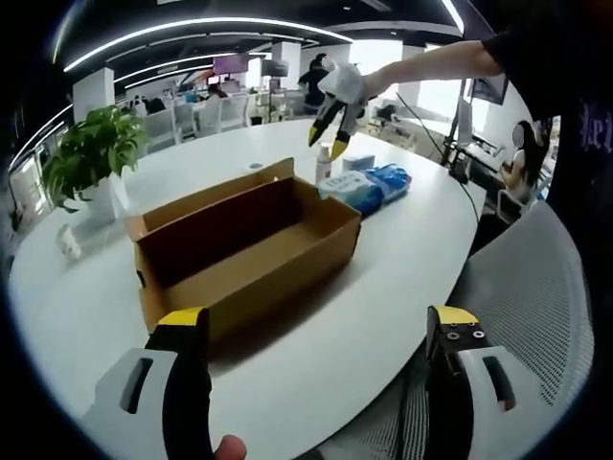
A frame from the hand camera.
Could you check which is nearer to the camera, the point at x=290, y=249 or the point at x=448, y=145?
the point at x=290, y=249
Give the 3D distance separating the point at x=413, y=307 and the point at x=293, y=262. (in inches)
approximately 8 inches
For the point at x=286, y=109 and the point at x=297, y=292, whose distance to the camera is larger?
the point at x=286, y=109
